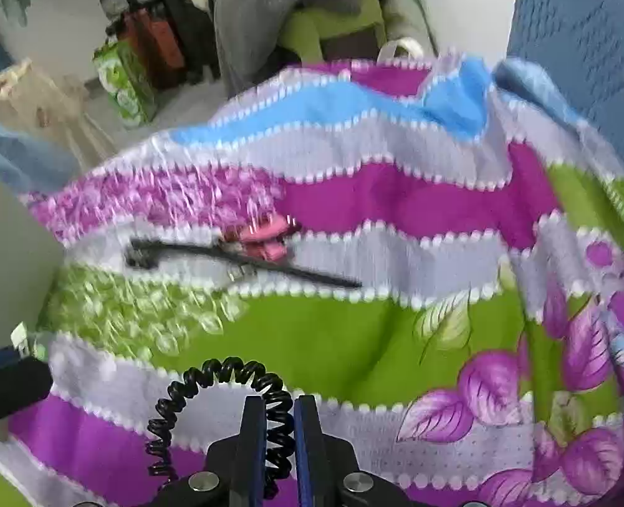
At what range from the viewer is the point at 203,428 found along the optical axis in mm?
174

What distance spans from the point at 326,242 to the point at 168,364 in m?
0.125

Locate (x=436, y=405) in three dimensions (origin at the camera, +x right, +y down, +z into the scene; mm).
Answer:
(62, 72, 169)

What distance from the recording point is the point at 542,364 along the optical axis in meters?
0.165

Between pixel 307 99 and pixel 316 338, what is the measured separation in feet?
0.776

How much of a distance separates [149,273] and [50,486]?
16.3cm

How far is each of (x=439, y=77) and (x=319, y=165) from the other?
148 millimetres

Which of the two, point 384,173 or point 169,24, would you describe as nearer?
point 384,173

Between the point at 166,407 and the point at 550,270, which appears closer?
the point at 166,407

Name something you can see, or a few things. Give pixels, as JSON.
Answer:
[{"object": "black spiral hair tie", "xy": [216, 376]}]

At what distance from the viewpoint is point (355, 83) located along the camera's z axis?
0.338 meters

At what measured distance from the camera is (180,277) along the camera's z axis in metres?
0.250

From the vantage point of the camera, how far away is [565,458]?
129 mm

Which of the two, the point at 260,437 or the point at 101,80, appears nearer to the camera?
the point at 260,437

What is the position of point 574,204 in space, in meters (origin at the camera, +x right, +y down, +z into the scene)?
(0.158, -0.035, 0.191)

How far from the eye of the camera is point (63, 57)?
1.802 m

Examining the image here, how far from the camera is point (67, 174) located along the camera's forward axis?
0.649 metres

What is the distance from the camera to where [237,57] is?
665 millimetres
